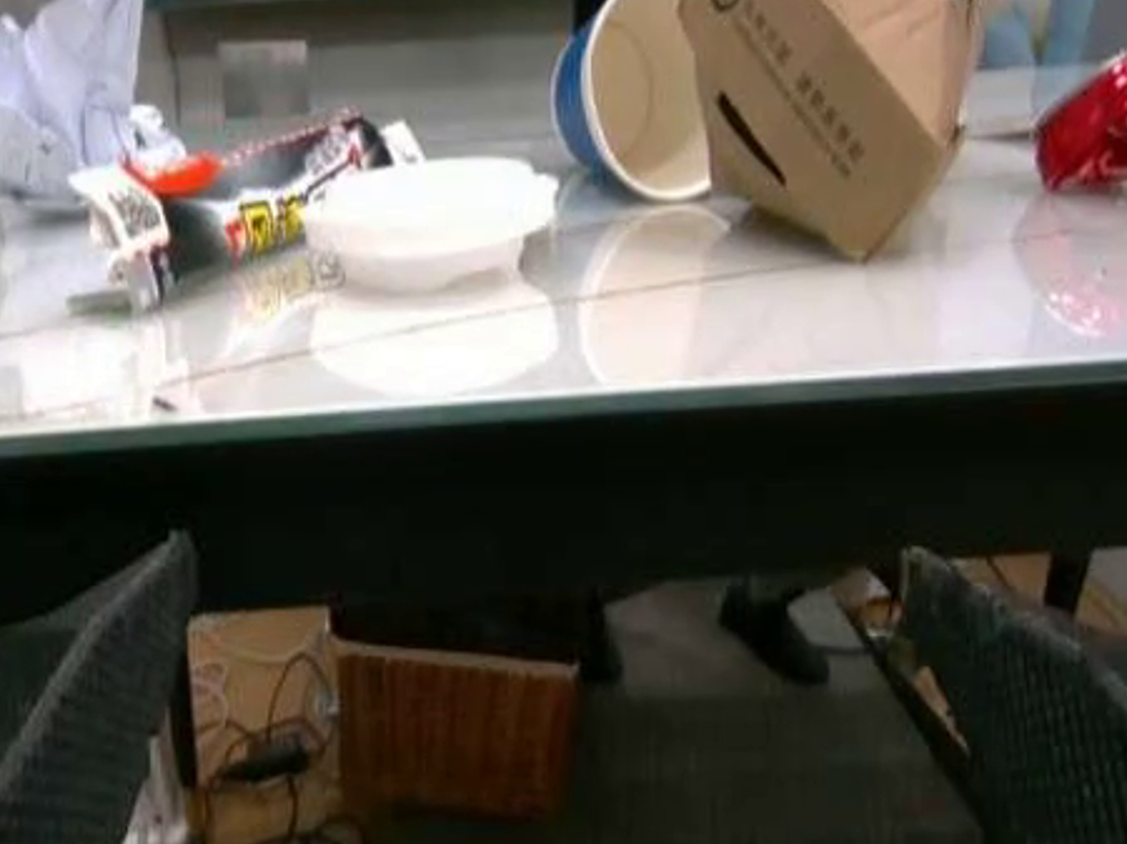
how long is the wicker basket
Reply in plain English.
I make the wicker basket about 0.299 m.
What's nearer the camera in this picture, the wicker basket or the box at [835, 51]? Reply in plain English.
Going with the box.
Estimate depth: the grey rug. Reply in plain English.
Roughly 1.101 m from the viewpoint.
